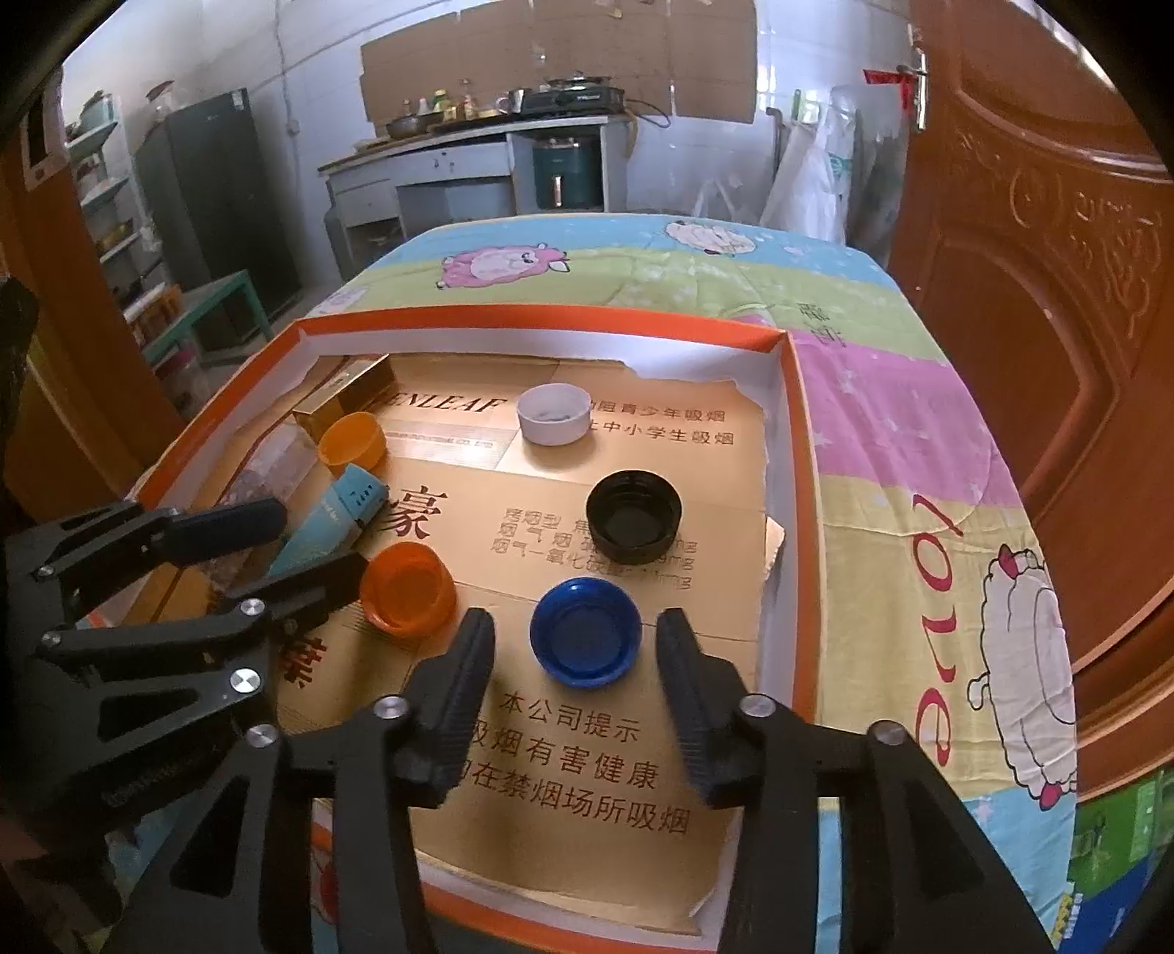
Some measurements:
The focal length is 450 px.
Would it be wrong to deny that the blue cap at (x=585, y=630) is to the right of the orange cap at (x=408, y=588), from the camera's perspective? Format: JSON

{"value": "yes"}

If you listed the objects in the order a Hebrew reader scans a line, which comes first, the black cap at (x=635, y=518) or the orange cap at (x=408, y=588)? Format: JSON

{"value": "the black cap"}

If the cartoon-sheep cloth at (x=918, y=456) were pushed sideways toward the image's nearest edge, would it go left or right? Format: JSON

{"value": "right"}

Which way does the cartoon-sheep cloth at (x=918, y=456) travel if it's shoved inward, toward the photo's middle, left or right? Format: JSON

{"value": "left"}

